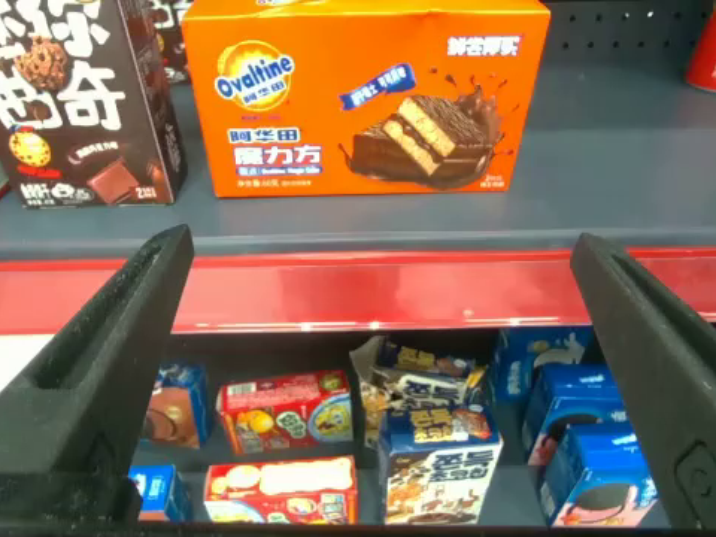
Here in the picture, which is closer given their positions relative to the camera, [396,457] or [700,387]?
[700,387]

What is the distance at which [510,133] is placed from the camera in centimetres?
27.0

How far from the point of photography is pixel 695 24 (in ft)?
1.568

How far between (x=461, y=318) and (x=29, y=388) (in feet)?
0.749

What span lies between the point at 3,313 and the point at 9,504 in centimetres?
24.8

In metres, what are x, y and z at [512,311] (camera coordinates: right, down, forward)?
(0.086, 0.024, 0.274)

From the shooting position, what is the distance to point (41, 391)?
0.075 metres

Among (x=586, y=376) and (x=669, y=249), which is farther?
(x=586, y=376)

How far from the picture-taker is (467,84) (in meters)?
0.253

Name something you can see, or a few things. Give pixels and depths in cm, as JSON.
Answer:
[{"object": "flat orange cardboard box", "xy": [366, 97], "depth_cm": 25.3}]

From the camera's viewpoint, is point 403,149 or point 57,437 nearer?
point 57,437

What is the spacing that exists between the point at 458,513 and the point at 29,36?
0.523 meters

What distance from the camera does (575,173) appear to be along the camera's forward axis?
0.312 metres

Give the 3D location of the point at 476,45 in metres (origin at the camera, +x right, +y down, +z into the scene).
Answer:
(0.058, -0.109, 0.241)

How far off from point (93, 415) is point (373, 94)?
216 mm

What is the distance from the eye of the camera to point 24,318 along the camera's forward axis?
26.0 centimetres

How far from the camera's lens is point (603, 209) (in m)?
0.282

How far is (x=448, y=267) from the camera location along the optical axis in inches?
10.27
